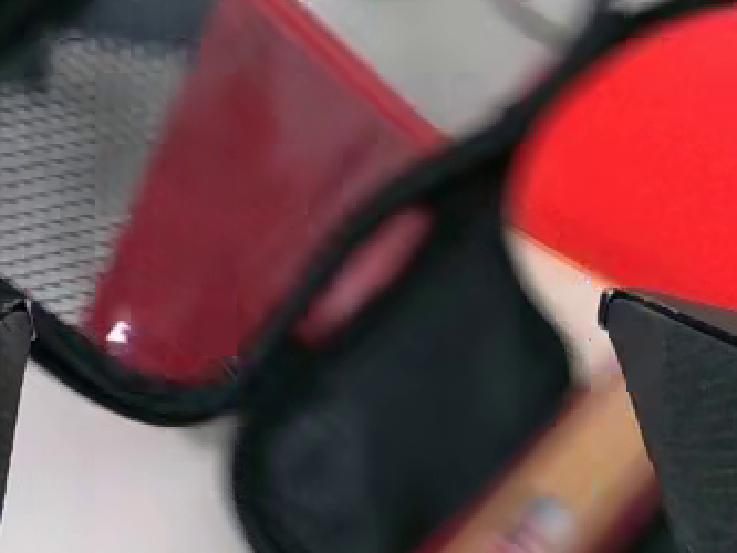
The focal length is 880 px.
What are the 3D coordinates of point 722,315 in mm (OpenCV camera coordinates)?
(35, 4, 95)

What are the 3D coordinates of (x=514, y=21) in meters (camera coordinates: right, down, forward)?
(0.051, -0.090, 0.316)

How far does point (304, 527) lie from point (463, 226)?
0.319ft

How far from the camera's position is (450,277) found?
0.834 feet

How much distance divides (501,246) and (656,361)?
15.9cm

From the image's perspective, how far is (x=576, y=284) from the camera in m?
0.255

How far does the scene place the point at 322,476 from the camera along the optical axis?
0.226 meters

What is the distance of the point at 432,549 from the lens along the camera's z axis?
21.8 cm

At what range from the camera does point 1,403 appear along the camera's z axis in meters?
0.090

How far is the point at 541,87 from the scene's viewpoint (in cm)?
28.3

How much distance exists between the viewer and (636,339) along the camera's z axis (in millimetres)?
107

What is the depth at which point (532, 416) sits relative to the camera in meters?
0.236

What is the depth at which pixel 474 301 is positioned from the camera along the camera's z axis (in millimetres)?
251

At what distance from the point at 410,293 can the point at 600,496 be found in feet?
0.233

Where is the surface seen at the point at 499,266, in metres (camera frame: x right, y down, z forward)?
(0.036, -0.003, 0.257)
